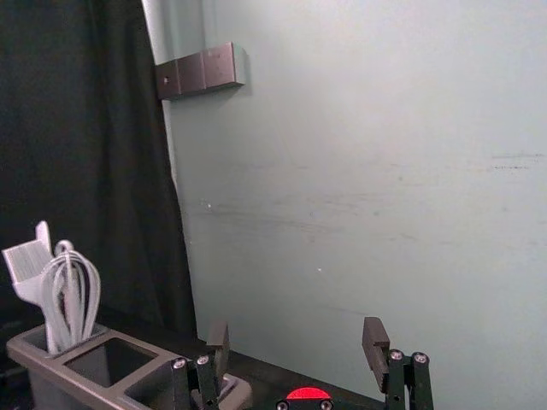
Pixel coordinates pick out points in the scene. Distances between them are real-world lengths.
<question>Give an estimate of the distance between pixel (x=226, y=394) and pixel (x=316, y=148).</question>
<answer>~57.1cm</answer>
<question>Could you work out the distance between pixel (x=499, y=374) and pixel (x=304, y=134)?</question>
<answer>~59.2cm</answer>
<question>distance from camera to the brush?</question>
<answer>~29.2cm</answer>
